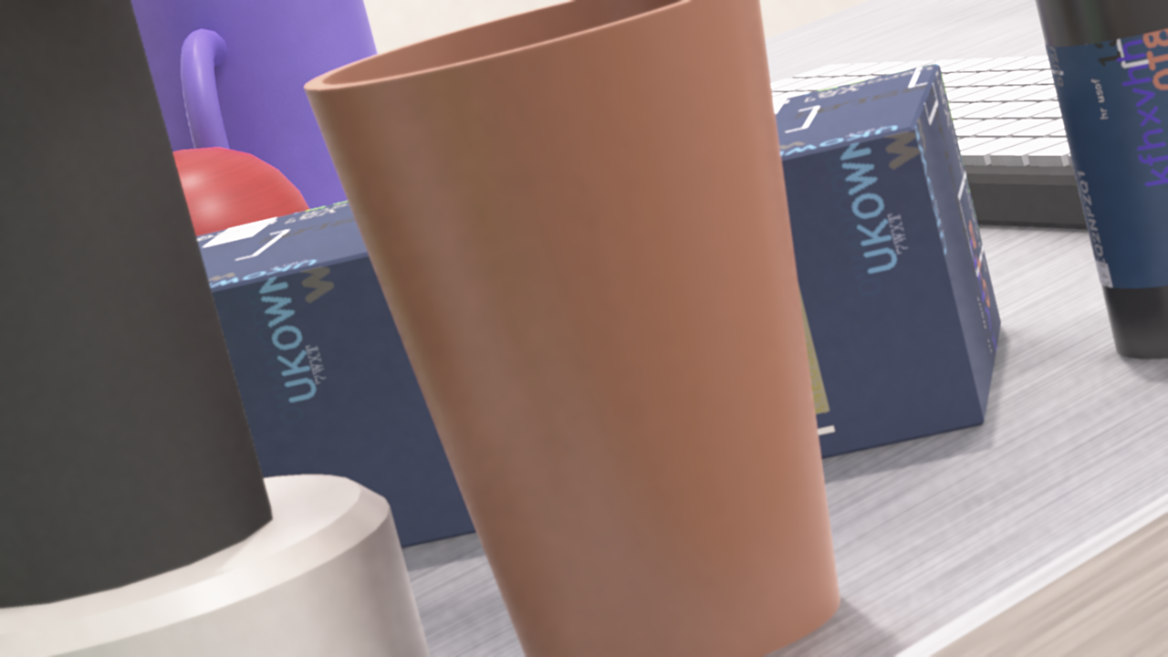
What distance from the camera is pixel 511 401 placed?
21.26 inches

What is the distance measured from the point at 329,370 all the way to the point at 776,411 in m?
0.16

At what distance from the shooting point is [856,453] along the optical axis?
26.61 inches

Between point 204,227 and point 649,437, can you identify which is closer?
point 649,437

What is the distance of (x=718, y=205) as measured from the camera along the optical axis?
0.54m

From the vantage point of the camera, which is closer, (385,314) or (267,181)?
(385,314)

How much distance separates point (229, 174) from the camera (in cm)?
95.2

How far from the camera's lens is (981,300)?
0.72 meters

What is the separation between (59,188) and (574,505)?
0.10 meters

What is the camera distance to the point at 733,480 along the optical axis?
54.4 centimetres

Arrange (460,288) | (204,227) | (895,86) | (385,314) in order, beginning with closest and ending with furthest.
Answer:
1. (460,288)
2. (385,314)
3. (895,86)
4. (204,227)

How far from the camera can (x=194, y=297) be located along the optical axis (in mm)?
567

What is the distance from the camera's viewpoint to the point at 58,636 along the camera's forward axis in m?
0.54

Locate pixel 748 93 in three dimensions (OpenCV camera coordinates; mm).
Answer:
(26, -37, 542)

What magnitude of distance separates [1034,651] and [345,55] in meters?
0.54

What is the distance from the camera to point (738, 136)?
53.9 centimetres

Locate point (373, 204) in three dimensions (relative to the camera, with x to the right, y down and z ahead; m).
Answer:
(-0.033, -0.020, 0.543)

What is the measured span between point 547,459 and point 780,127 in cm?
18.7

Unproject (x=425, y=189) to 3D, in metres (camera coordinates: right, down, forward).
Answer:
(-0.025, -0.022, 0.533)

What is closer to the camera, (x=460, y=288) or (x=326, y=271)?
(x=460, y=288)

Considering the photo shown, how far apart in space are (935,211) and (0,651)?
21.7cm

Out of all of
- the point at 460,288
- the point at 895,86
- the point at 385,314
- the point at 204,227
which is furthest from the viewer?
the point at 204,227

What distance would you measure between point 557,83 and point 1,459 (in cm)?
11.3
